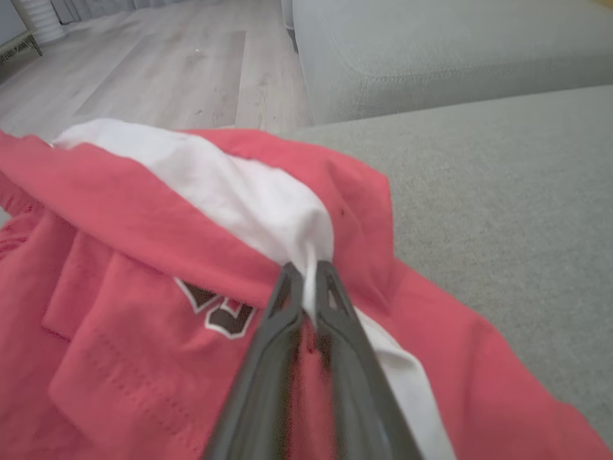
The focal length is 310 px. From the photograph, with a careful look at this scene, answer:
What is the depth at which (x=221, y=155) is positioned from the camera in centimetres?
11.0

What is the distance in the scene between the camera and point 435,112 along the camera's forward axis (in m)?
0.281

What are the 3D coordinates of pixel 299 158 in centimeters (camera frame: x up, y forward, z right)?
(2.5, 10.9, -0.2)

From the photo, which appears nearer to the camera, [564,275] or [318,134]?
[564,275]

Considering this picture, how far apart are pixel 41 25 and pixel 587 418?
3.384 metres

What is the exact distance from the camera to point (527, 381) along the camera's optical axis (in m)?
0.089

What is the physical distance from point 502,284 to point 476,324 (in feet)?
0.187

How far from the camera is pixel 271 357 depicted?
0.217ft

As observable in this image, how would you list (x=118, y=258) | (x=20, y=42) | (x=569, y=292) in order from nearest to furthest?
(x=118, y=258)
(x=569, y=292)
(x=20, y=42)

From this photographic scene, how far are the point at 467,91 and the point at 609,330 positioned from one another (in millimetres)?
421

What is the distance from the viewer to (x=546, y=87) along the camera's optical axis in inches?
17.81

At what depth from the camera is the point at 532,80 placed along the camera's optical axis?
0.448 meters

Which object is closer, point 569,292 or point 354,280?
point 354,280

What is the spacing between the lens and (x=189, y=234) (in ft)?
0.320

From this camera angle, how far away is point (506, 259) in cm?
15.2

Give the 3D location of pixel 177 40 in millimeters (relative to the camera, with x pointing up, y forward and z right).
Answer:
(1174, 1952, -796)

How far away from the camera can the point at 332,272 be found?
0.299 ft

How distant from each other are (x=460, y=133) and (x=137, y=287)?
0.249 meters

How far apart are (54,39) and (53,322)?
3.332 m

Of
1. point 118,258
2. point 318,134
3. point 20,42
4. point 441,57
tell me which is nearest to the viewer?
point 118,258

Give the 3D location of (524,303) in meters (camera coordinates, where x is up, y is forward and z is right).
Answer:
(-0.033, 0.135, 0.097)

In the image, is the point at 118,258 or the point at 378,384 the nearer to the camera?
the point at 378,384

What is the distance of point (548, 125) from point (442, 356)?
0.237 m
